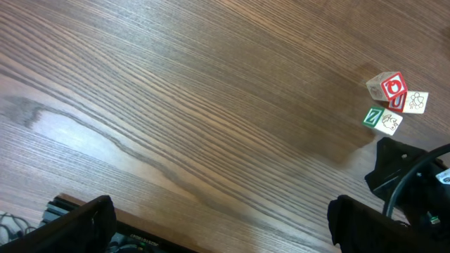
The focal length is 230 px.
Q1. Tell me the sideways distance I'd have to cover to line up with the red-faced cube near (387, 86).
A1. That's 21.5 cm to the right.

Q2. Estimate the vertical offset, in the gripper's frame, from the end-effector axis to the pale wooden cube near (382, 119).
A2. It's 5.5 cm down in the gripper's frame.

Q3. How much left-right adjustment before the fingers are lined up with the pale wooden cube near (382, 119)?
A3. Estimate: 21.4 cm to the right.

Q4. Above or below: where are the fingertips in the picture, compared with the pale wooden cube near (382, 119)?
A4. In the picture, the fingertips are below the pale wooden cube near (382, 119).

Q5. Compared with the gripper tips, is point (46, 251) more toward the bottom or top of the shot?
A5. Point (46, 251) is nearer the bottom of the shot than the gripper tips.

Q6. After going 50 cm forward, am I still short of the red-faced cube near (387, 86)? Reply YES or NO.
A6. NO

